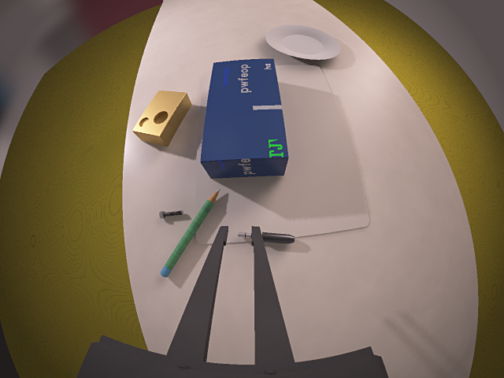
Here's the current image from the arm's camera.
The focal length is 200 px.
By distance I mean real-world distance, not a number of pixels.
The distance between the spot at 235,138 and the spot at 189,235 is 13 centimeters.
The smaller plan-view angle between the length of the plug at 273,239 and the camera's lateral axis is 6°.
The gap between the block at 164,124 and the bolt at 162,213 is 11 centimeters.
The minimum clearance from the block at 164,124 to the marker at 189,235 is 12 centimeters.
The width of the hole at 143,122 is 2 centimeters.
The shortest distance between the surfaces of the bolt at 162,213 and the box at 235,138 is 6 centimeters.
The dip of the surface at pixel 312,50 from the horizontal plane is 1°.
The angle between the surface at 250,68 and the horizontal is 0°.
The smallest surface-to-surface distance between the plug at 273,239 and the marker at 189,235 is 5 centimeters.
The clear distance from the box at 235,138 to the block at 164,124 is 5 centimeters.
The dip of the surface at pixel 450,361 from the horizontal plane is 0°.
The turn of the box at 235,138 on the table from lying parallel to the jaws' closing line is 89°.
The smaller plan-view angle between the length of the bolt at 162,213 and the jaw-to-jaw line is 7°.
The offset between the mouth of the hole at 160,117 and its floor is 1 centimeter.
